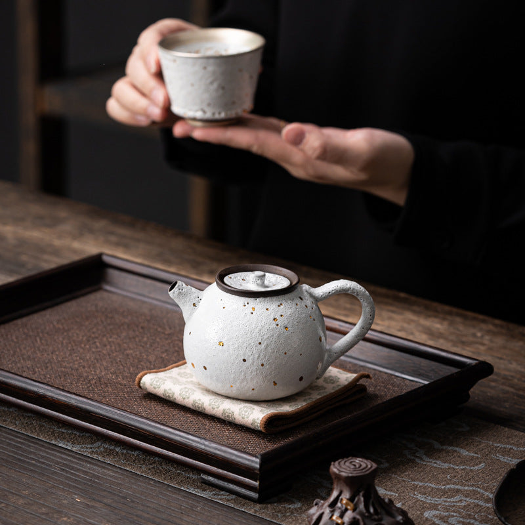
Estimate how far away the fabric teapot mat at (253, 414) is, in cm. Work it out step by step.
Endpoints: (136, 383), (366, 392)
Actual span ≈ 15.5 cm
Apparent span = √((366 − 136)² + (392 − 383)²) = 230 px
Focal length ≈ 2210 px
Depth = focal length × actual span ÷ apparent span = 2210 × 15.5 ÷ 230 = 148.9 cm
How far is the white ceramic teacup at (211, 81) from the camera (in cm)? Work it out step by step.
Endpoints: (158, 53), (263, 53)
Actual span ≈ 8.4 cm
Apparent span = 263 − 158 = 105 px
Depth = focal length × actual span ÷ apparent span = 2210 × 8.4 ÷ 105 = 176.8 cm
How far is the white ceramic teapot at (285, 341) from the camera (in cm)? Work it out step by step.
Endpoints: (169, 295), (371, 297)
Actual span ≈ 13.5 cm
Apparent span = √((371 − 169)² + (297 − 295)²) = 202 px
Depth = focal length × actual span ÷ apparent span = 2210 × 13.5 ÷ 202 = 147.7 cm
